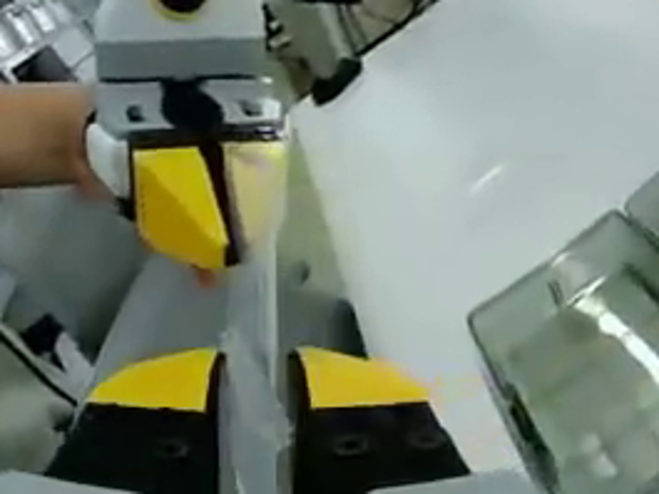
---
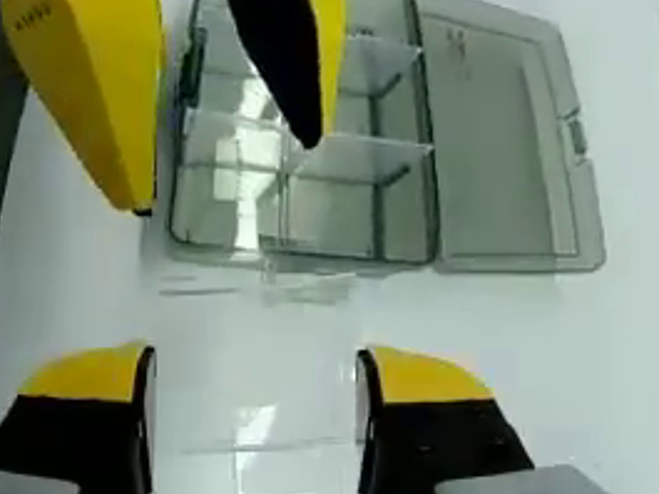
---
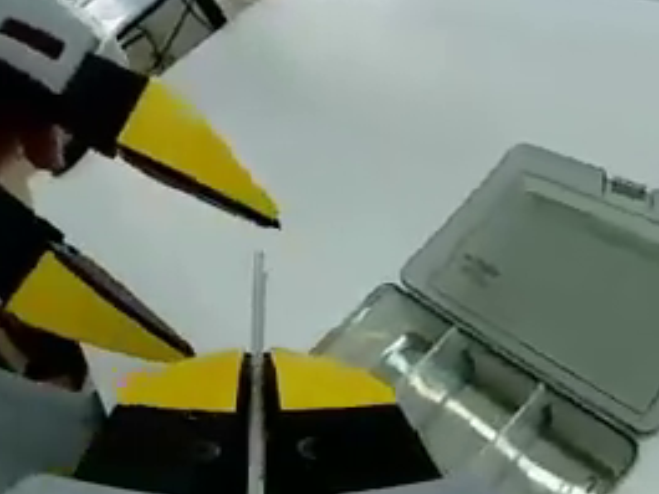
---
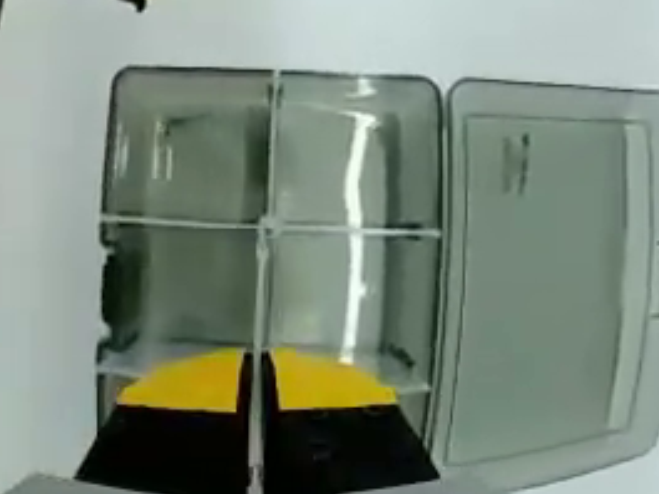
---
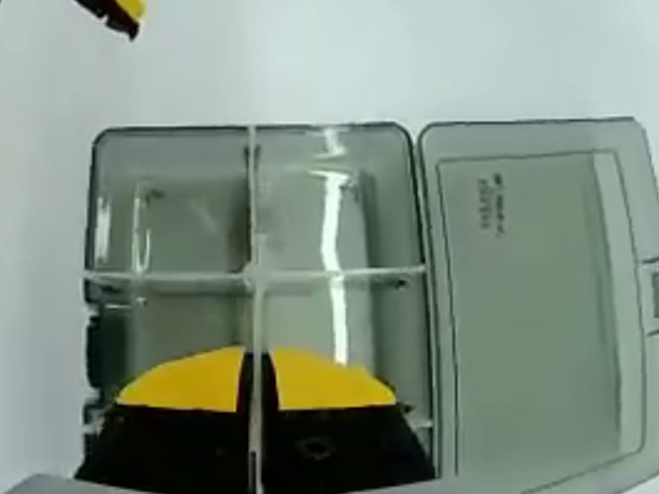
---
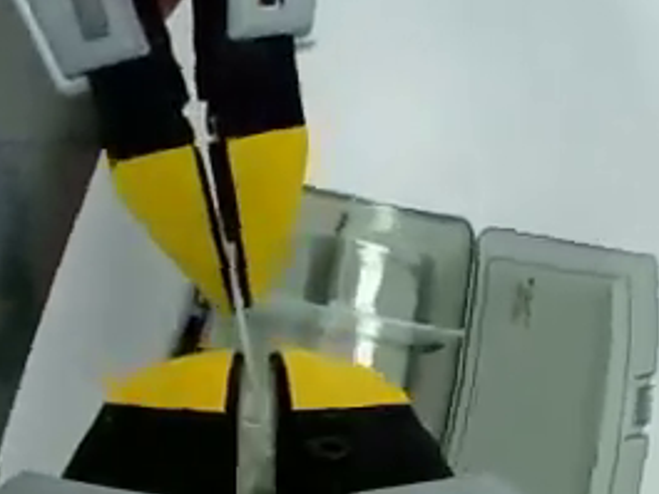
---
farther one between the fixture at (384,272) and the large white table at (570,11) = the large white table
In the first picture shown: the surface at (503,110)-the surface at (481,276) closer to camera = the surface at (481,276)
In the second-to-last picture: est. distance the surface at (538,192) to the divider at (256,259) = 121mm
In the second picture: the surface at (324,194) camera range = 268mm
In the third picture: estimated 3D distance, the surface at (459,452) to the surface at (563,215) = 147mm
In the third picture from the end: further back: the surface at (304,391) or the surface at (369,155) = the surface at (369,155)
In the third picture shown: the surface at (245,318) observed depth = 371mm
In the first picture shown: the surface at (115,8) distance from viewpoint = 191mm
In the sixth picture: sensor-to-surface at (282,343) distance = 255mm
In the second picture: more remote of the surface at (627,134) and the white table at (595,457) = the surface at (627,134)
